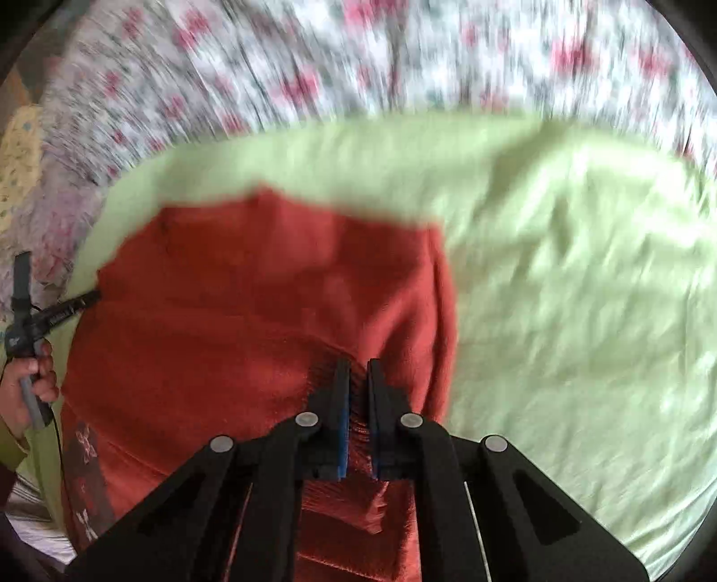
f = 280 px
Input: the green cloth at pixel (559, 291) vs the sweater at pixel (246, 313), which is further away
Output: As for the green cloth at pixel (559, 291) and the sweater at pixel (246, 313), the farther away is the sweater.
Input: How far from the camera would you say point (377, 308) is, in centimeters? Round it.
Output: From the lens, point (377, 308) is about 15 cm away.
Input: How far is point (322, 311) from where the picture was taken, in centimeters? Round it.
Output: The range from the camera to point (322, 311) is 17 cm.
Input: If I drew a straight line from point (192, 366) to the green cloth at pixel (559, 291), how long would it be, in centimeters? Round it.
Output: The distance of point (192, 366) from the green cloth at pixel (559, 291) is about 26 cm.
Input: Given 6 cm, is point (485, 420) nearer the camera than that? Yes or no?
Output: No.
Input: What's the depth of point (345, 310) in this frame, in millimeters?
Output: The camera is separated from point (345, 310) by 160 mm.
